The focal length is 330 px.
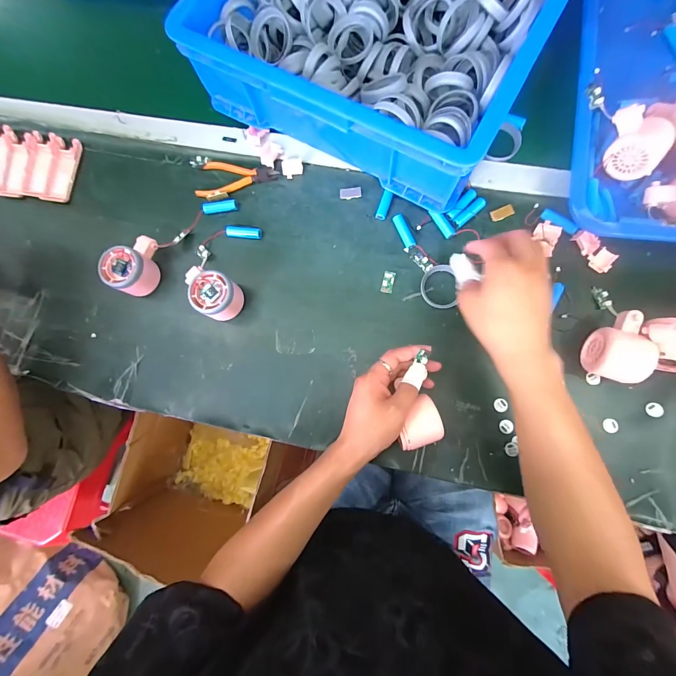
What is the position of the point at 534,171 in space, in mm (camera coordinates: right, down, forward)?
(277, -236, 466)

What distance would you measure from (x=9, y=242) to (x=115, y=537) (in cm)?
66.9

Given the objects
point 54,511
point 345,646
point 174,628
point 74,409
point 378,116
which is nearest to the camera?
point 345,646

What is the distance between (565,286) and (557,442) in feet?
0.754

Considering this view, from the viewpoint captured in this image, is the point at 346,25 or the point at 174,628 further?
the point at 346,25

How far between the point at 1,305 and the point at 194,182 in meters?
0.338

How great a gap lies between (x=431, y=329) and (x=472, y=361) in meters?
0.068

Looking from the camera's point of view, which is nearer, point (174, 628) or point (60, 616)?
point (174, 628)

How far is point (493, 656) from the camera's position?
28.9 cm

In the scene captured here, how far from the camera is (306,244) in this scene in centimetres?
47.9

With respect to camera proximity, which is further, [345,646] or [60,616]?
[60,616]

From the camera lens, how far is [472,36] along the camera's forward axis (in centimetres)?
39.9

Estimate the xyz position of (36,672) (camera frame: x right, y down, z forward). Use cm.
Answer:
(-83.4, 92.7, 91.4)

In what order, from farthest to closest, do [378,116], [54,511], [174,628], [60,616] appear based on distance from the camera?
[60,616], [54,511], [378,116], [174,628]

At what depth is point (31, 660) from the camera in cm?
91.3

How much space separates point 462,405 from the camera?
43.1 centimetres

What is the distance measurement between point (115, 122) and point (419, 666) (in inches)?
29.82

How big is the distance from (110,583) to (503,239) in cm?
142.2

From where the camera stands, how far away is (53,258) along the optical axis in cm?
48.7

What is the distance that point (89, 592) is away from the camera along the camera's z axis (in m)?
1.006

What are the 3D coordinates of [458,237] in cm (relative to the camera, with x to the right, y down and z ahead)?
(16.5, -13.8, 45.0)

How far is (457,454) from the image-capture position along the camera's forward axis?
416 mm

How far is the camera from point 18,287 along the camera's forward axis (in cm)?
49.4
